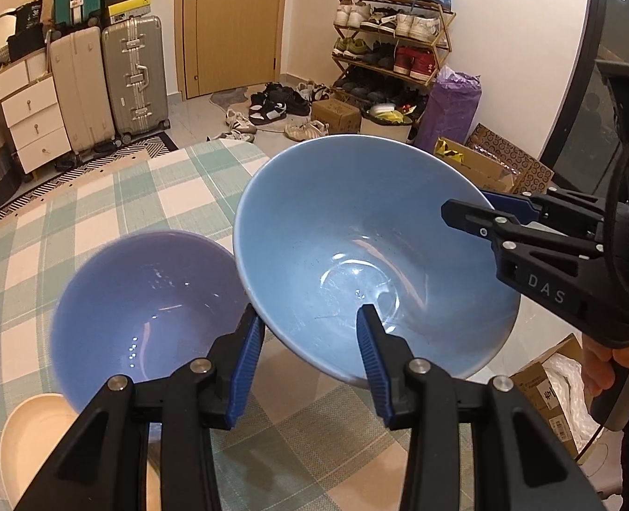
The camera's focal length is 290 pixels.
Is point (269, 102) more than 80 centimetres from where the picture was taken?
Yes.
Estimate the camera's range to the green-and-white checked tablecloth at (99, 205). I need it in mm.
Approx. 364 millimetres.
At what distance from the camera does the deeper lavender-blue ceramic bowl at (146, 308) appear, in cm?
Approx. 21.3 centimetres.
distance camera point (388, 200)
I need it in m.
Approx. 0.191 metres.
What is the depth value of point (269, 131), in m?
Approx. 1.565 metres.
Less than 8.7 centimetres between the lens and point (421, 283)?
No.
